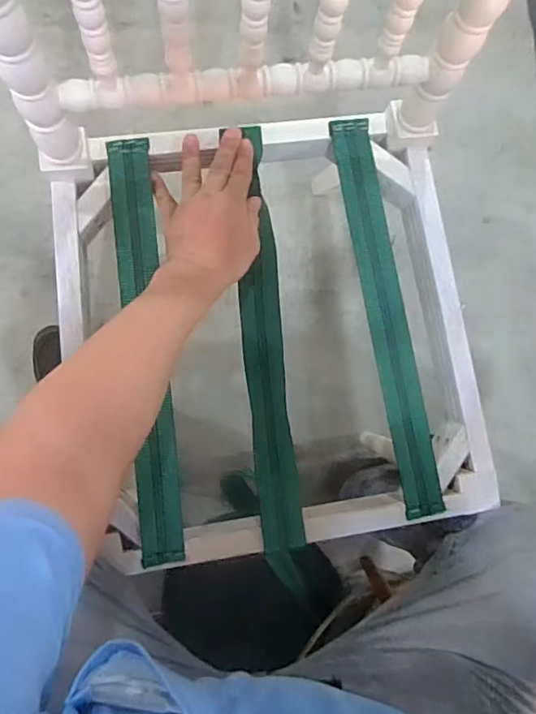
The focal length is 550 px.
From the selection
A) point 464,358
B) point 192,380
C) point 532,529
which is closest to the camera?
point 532,529

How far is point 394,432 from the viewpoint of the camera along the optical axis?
0.622m

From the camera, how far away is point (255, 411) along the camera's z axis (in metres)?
0.618

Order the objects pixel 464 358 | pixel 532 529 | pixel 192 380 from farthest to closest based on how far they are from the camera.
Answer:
pixel 192 380, pixel 464 358, pixel 532 529

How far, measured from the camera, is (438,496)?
0.615 meters

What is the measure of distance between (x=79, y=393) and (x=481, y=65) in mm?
1015

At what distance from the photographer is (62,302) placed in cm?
57.6

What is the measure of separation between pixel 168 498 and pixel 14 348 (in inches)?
21.70

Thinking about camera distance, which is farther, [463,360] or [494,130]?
[494,130]

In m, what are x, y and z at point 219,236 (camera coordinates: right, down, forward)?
(-0.046, -0.116, 0.528)

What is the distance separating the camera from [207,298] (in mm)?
512

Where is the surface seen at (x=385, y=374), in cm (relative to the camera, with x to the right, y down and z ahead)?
(13.2, 2.0, 62.0)

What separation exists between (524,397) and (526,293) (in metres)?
0.210

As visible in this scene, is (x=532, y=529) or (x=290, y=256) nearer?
(x=532, y=529)

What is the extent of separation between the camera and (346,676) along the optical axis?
0.532m

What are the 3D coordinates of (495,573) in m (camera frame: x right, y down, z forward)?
(0.230, 0.219, 0.556)

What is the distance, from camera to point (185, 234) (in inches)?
21.56

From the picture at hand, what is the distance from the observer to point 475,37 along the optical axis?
47.7cm

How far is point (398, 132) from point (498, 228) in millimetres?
590

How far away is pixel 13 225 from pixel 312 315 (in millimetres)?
559

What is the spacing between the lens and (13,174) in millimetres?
944

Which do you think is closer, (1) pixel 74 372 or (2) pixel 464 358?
(1) pixel 74 372

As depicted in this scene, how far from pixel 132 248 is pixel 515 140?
33.43 inches
